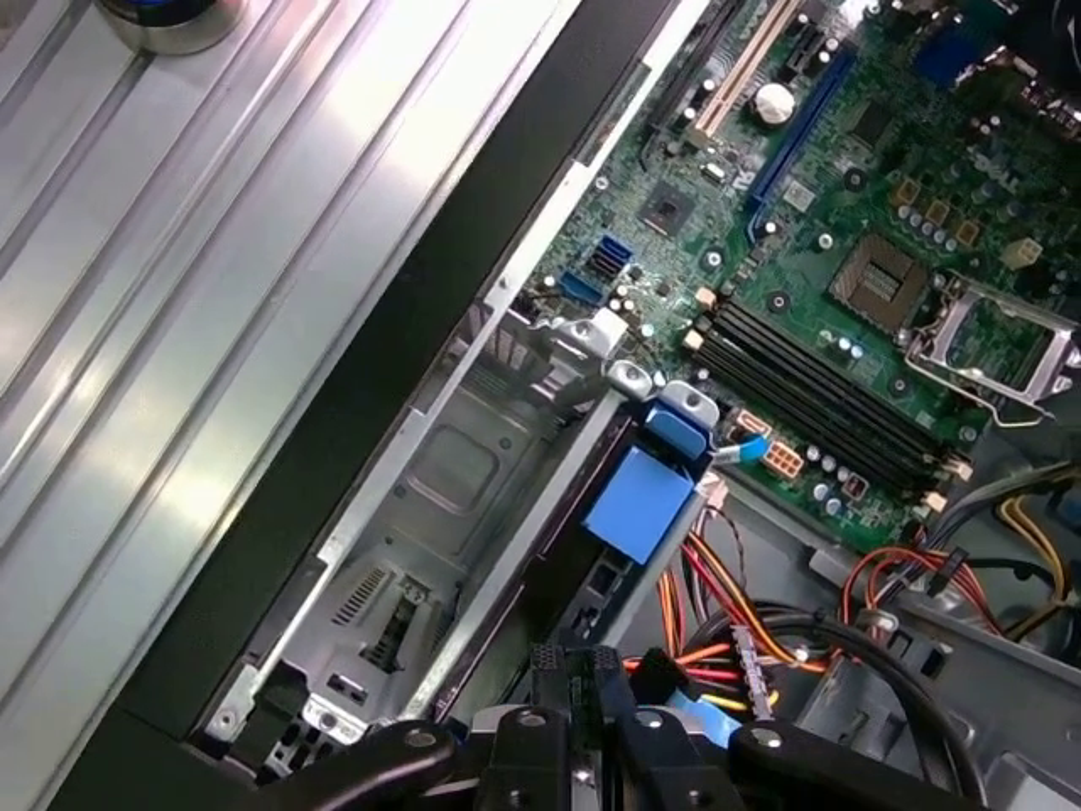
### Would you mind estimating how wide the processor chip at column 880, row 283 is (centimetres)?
4.2

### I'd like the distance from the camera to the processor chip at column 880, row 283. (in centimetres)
34.0

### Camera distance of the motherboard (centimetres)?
34.1

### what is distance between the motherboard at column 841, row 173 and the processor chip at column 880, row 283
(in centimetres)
6.0

